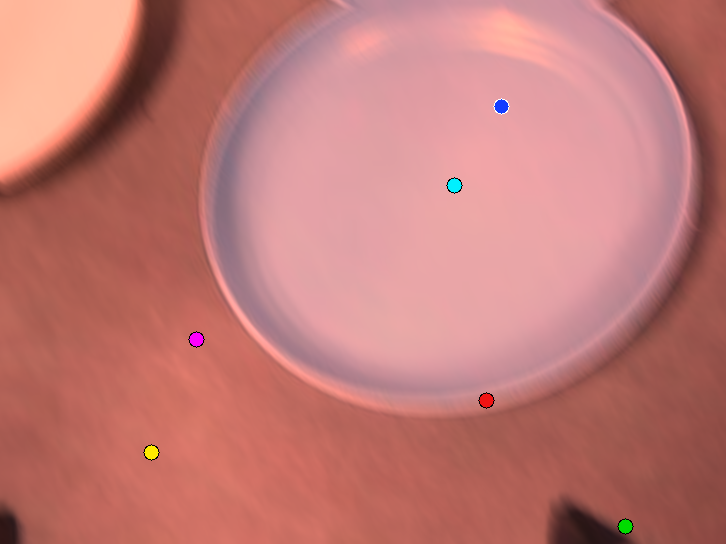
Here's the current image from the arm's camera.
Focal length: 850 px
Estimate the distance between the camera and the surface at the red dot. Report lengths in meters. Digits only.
0.329
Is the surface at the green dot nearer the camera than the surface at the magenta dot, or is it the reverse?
surface at the green dot
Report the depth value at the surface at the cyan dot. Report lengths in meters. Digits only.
0.378
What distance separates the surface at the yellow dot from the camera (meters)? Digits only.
0.361
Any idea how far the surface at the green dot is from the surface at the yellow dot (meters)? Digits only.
0.194
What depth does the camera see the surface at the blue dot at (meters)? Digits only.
0.387
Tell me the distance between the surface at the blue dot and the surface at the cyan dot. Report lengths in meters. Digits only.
0.042
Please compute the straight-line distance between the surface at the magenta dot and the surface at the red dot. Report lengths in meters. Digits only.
0.133
